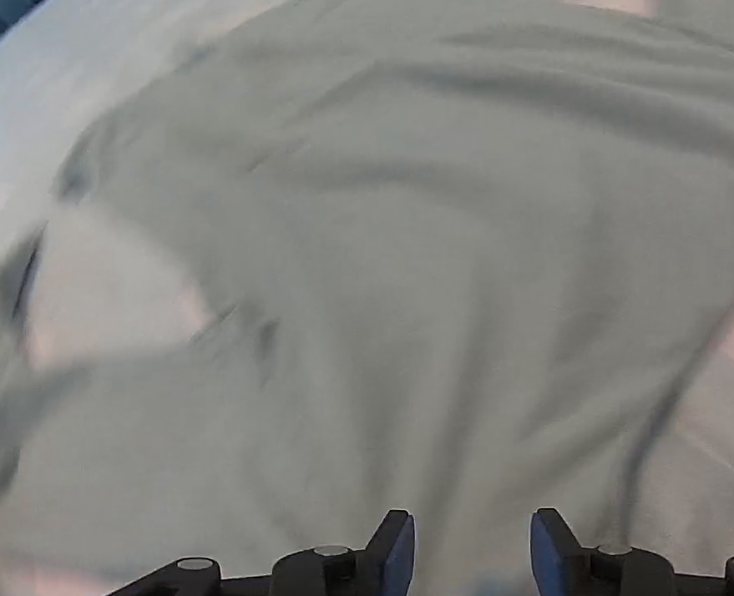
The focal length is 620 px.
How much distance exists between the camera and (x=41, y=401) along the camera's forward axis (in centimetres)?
34.9

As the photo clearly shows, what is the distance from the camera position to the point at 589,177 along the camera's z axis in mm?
298

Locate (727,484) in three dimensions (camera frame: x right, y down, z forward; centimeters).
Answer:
(12.8, 6.6, 18.9)

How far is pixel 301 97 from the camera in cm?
44.6

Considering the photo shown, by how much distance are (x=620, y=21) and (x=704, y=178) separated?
174 millimetres

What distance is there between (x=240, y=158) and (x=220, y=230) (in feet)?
0.232

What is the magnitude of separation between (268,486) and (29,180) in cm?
49.0

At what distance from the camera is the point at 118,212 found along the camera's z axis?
0.443 meters

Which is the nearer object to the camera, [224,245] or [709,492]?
[709,492]

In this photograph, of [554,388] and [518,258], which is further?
[518,258]

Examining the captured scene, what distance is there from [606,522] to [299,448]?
0.132m

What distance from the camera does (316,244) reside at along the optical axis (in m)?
0.336

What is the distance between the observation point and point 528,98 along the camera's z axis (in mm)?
354

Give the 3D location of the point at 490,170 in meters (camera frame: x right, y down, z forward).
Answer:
(0.064, -0.069, 0.325)

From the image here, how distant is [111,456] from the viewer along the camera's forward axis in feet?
0.987

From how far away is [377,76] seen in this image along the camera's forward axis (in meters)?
0.426

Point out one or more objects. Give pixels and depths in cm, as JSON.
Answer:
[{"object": "grey long-sleeved shirt", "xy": [437, 219], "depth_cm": 31.6}]

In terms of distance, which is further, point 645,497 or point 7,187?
point 7,187
